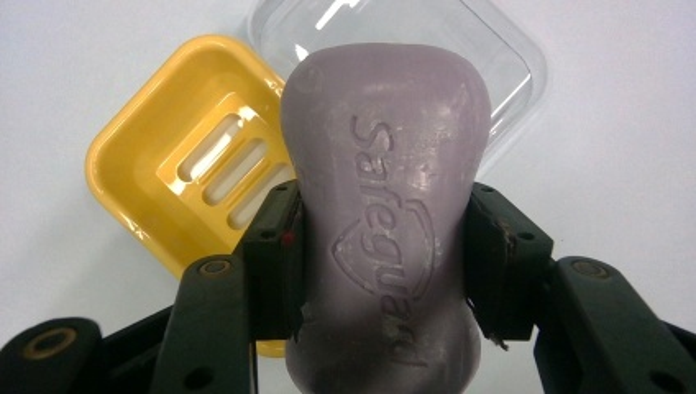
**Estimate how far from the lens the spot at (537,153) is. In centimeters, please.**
18.2 centimeters

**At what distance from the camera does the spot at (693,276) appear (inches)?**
7.1 inches

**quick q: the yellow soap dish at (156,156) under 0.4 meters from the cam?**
yes

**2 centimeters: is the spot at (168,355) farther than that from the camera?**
yes

